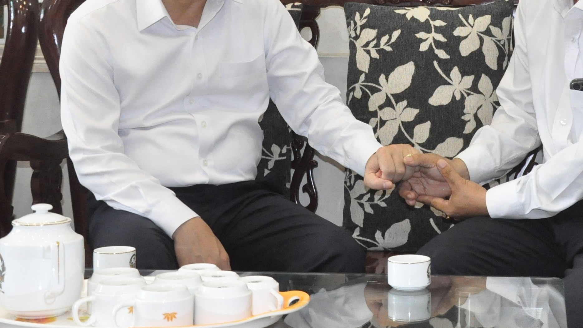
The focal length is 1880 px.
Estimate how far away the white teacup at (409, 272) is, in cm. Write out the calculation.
Opposite edges: (387, 272), (430, 272)
Real size: about 6.0 cm
Size in pixels = 430 - 387 = 43 px
Distance = focal length * real size / size in pixels = 1880 * 6.0 / 43 = 262.3 cm
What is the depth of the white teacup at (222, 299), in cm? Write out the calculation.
Opposite edges: (194, 302), (251, 302)
Real size: about 7.3 cm
Size in pixels = 251 - 194 = 57 px
Distance = focal length * real size / size in pixels = 1880 * 7.3 / 57 = 240.8 cm
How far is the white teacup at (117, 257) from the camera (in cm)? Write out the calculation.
Opposite edges: (92, 259), (136, 256)
Real size: about 5.9 cm
Size in pixels = sqrt((136 - 92)^2 + (259 - 256)^2) = 44 px
Distance = focal length * real size / size in pixels = 1880 * 5.9 / 44 = 252.1 cm
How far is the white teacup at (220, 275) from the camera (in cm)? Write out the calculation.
Opposite edges: (200, 277), (238, 274)
Real size: about 5.0 cm
Size in pixels = sqrt((238 - 200)^2 + (277 - 274)^2) = 38 px
Distance = focal length * real size / size in pixels = 1880 * 5.0 / 38 = 247.4 cm
